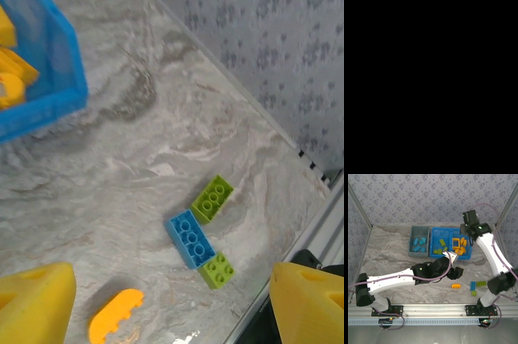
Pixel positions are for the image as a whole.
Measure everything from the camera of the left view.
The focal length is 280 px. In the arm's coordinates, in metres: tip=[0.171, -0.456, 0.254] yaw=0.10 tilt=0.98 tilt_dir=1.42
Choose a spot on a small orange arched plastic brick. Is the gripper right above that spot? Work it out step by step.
Small orange arched plastic brick: pixel (115, 326)
Going straight down, the gripper lands at: (92, 307)
Error right in the picture ≈ 0.020 m
Error up in the picture ≈ -0.017 m
Picture right, in the arm's axes = (cos(yaw), sin(yaw)) = (cos(0.10), sin(0.10)) = (0.995, 0.100)
Picture up, in the arm's axes = (-sin(yaw), cos(yaw)) = (-0.100, 0.995)
Move = error right × picture right + error up × picture up = 0.020 × (0.995, 0.100) + (-0.017) × (-0.100, 0.995) = (0.022, -0.015) m
Goal = tip + move = (0.171, -0.456) + (0.022, -0.015) = (0.193, -0.471) m
Length of the move = √(0.022² + (-0.015)²) = 0.027 m
Lined up (within 0.02 m)? 0.027 ≥ 0.02, so no
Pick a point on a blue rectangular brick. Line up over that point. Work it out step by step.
Blue rectangular brick: pixel (191, 239)
Going straight down, the gripper lands at: (92, 307)
Error right in the picture ≈ 0.106 m
Error up in the picture ≈ 0.077 m
Picture right, in the arm's axes = (cos(yaw), sin(yaw)) = (cos(0.10), sin(0.10)) = (0.995, 0.100)
Picture up, in the arm's axes = (-sin(yaw), cos(yaw)) = (-0.100, 0.995)
Move = error right × picture right + error up × picture up = 0.106 × (0.995, 0.100) + 0.077 × (-0.100, 0.995) = (0.098, 0.087) m
Goal = tip + move = (0.171, -0.456) + (0.098, 0.087) = (0.269, -0.369) m
Length of the move = √(0.098² + 0.087²) = 0.131 m
Lined up before the move (within 0.02 m)? 0.131 ≥ 0.02, so no
